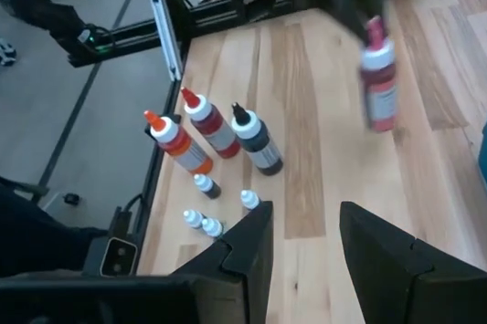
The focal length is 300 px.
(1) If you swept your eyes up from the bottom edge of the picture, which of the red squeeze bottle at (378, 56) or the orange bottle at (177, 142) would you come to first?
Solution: The orange bottle.
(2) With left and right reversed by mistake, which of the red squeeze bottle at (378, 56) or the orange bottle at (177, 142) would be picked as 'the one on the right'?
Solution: The orange bottle.
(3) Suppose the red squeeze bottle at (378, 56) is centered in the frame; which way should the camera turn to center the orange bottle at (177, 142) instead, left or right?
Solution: Left.
